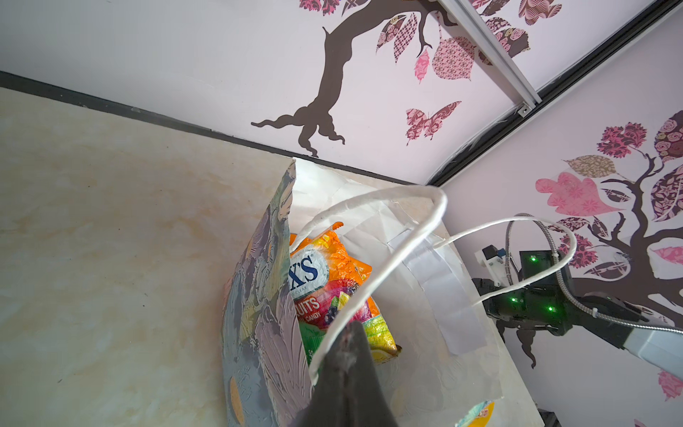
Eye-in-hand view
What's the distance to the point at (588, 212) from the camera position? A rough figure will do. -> 64 cm.
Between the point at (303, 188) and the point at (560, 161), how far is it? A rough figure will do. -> 83 cm.
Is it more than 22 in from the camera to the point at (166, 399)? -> No.
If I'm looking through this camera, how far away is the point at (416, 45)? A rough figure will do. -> 51 cm.
